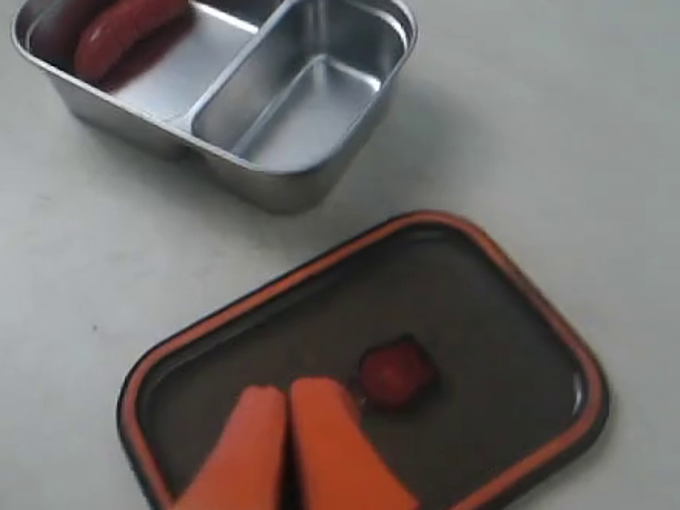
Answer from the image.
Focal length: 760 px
* **distance between the surface at (265, 156) and the surface at (51, 181) (metres):** 0.131
* **nearest pick (the surface at (495, 85), the surface at (560, 438)):** surface at (560, 438)
* **measured depth of the surface at (26, 224) (metres):** 0.436
